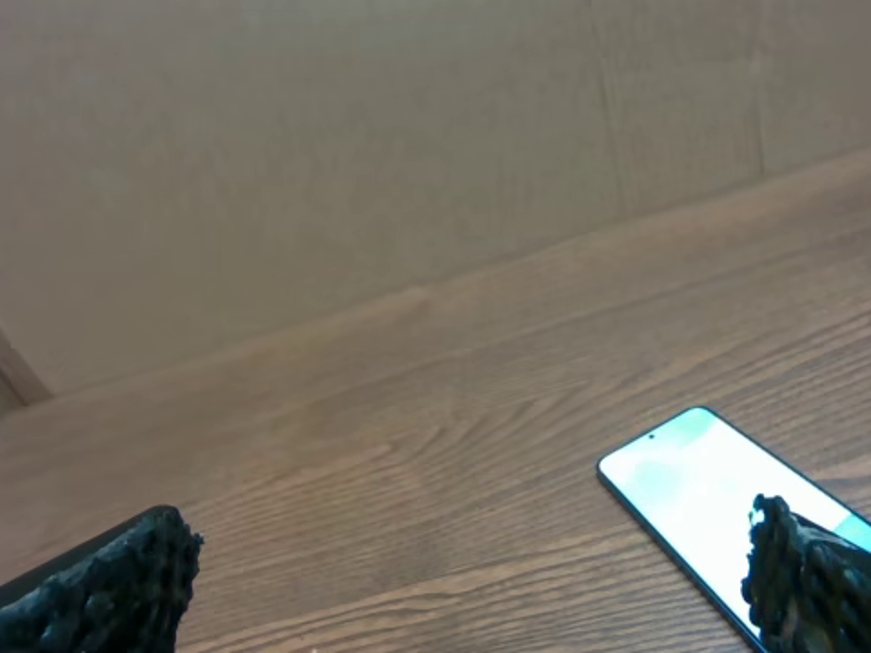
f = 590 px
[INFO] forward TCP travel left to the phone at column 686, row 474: 167 mm
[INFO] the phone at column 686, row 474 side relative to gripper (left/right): right
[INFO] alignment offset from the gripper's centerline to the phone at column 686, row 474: right by 108 mm and down by 128 mm
